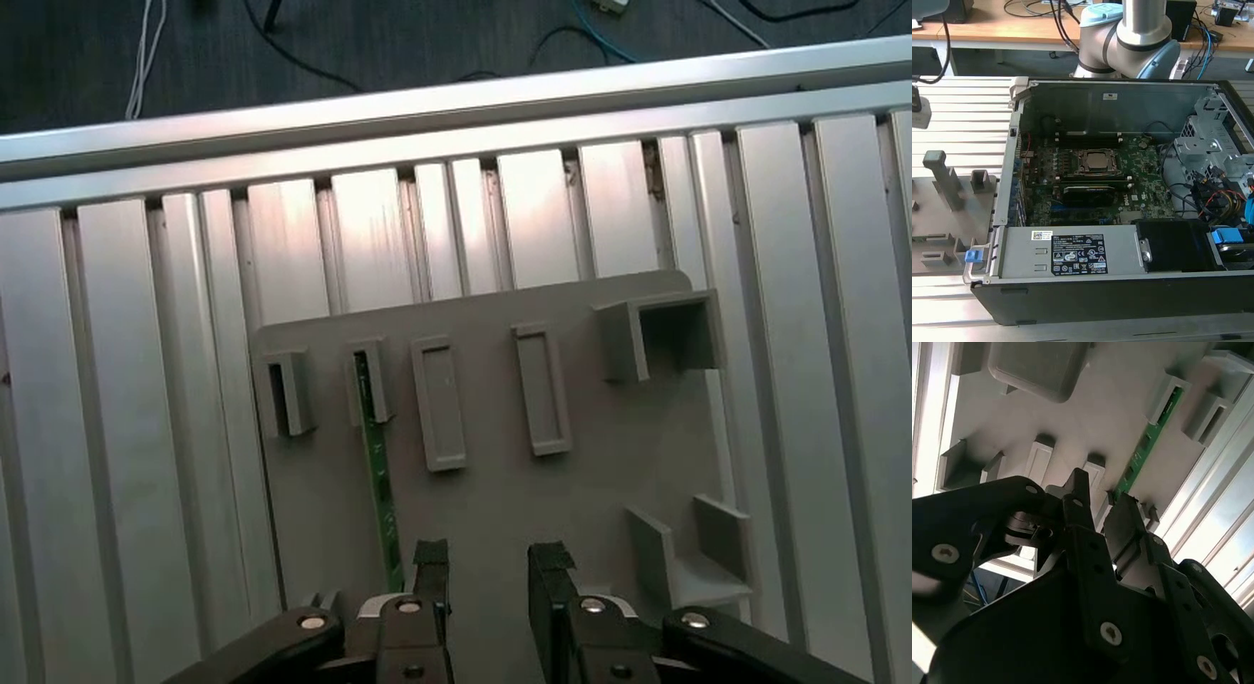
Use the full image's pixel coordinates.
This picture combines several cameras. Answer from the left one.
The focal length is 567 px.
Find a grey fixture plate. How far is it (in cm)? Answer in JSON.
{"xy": [570, 500], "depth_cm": 25.9}
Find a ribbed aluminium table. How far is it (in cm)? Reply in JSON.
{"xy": [144, 426], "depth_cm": 26.0}
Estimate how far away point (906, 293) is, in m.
0.277
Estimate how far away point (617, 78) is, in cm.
27.1
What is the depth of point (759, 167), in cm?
27.4
